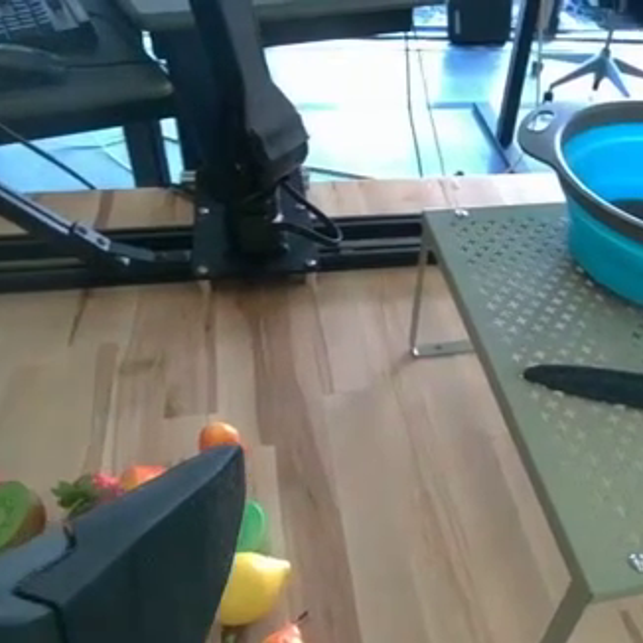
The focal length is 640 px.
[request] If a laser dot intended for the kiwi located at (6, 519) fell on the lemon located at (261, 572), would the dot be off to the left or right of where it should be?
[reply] right
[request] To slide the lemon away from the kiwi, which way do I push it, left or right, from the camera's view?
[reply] right
